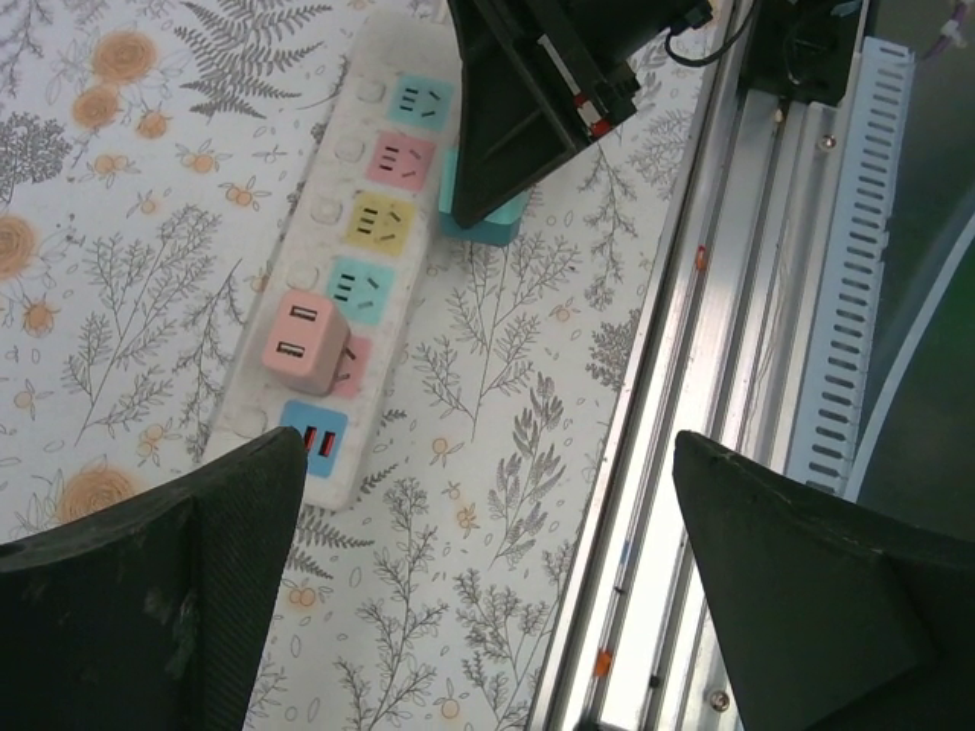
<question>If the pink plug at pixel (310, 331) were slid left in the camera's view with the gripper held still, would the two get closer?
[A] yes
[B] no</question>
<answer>B</answer>
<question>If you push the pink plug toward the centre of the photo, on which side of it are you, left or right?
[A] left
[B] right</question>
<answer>A</answer>
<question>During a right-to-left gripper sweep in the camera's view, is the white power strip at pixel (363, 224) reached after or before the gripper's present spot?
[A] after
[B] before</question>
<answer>A</answer>
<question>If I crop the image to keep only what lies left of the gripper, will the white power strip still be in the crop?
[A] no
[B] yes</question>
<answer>B</answer>
